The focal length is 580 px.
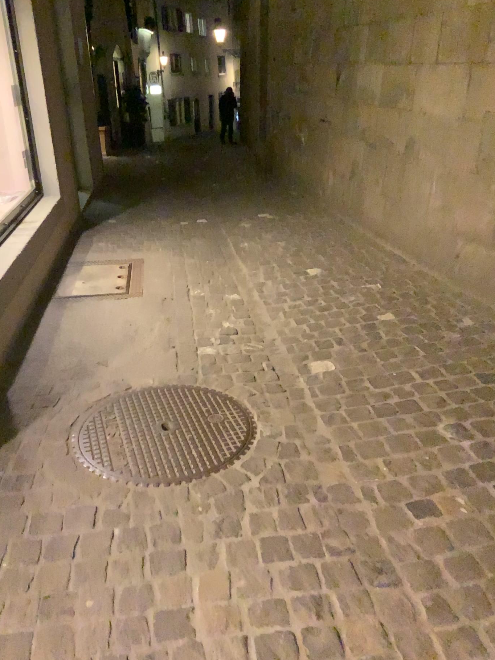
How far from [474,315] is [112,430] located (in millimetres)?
2037

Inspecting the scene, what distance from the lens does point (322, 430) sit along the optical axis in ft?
7.57

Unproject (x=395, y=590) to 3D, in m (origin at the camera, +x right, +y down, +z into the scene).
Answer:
(0.41, 0.72, 1.61)

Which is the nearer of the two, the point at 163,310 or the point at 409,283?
the point at 163,310

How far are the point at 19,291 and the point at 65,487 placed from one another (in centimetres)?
143

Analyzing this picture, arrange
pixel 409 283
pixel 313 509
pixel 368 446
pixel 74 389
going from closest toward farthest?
1. pixel 313 509
2. pixel 368 446
3. pixel 74 389
4. pixel 409 283

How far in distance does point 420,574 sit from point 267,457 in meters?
0.69

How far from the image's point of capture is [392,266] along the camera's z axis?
4.04 m

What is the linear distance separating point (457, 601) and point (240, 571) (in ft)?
1.96

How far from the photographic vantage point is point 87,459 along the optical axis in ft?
7.00

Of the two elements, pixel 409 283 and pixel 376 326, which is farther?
pixel 409 283

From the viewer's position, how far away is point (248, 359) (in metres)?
2.88

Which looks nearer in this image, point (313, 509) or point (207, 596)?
point (207, 596)

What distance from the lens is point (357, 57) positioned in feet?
16.2

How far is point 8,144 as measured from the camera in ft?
12.3

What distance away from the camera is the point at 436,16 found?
3643 mm

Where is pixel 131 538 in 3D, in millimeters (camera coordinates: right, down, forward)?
(-357, 642, 1780)

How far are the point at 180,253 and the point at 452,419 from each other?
2738 mm

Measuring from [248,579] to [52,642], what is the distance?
0.53 meters

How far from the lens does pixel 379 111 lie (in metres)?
4.56

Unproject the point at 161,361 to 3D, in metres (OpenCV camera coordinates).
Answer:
(-0.43, 0.16, 2.86)

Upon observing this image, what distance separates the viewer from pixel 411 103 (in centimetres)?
402

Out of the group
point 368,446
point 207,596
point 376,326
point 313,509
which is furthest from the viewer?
point 376,326
